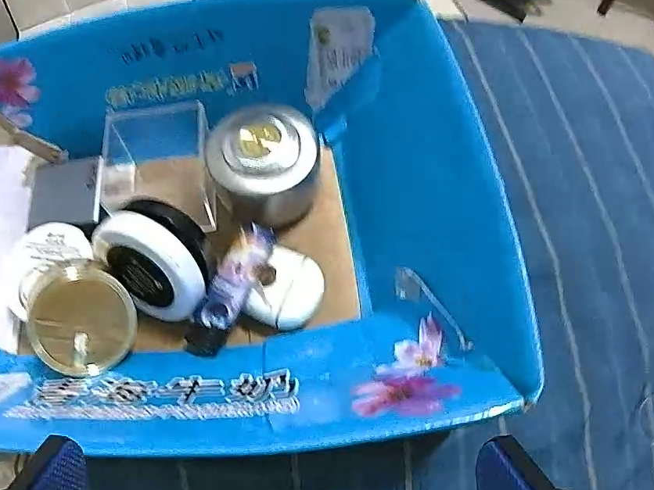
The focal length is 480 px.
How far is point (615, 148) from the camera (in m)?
0.329
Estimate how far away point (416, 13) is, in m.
0.242
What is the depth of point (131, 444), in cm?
17.9
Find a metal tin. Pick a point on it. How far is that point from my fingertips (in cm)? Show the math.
Where the fingertips would meet: pixel (276, 423), depth ≈ 13.1 cm
Metal tin: pixel (264, 149), depth ≈ 26.9 cm
Ahead = object depth - fingertip depth = 26.9 - 13.1 = 13.8 cm
Right of the fingertips ≈ -0.8 cm
Down from the fingertips ≈ -12.1 cm
Straight-line distance = √(ahead² + right² + down²) = √(13.8² + (-0.8)² + (-12.1)²) = 18.4 cm
